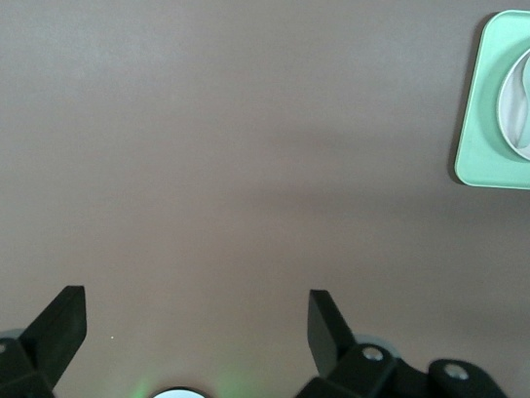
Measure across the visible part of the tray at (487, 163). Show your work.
Real span ≈ 25.9 cm
Edges: (492, 18), (492, 186)
Span in the image = 186 − 18 = 168 px
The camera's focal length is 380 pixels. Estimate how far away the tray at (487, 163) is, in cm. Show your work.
Distance = focal length × real span ÷ span in the image = 380 × 25.9 ÷ 168 = 58.6 cm
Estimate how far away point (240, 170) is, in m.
0.603
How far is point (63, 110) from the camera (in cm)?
58.2
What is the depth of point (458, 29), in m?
0.562
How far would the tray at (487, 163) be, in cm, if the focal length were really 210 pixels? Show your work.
Distance = focal length × real span ÷ span in the image = 210 × 25.9 ÷ 168 = 32.4 cm
